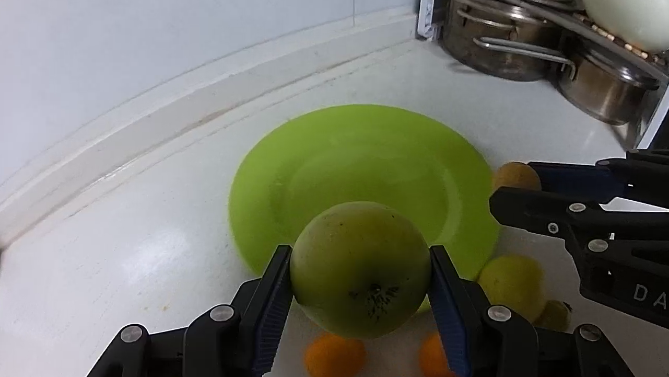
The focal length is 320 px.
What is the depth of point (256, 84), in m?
0.369
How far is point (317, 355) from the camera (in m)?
0.154
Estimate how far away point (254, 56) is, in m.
0.356
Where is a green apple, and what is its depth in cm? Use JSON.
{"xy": [360, 269], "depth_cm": 9.0}
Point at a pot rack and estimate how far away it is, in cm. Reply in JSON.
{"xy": [565, 19], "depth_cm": 31.2}
